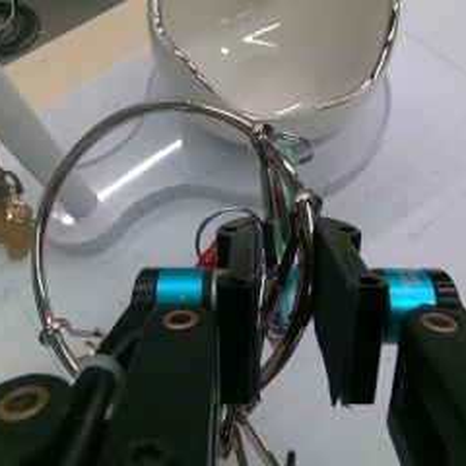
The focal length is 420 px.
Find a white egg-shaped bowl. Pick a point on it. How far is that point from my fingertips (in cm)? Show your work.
Where the fingertips would meet: pixel (280, 260), depth ~ 11.4 cm
White egg-shaped bowl: pixel (280, 59), depth ~ 28.3 cm
Forward = object depth - fingertip depth = 28.3 - 11.4 = 16.9 cm
Right of the fingertips ~ 1.4 cm
Down from the fingertips ~ -12.5 cm
Distance = sqrt(forward**2 + right**2 + down**2) = sqrt(16.9**2 + 1.4**2 + (-12.5)**2) = 21.1 cm
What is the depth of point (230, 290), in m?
0.078
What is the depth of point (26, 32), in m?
1.254
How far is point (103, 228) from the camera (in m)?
0.254
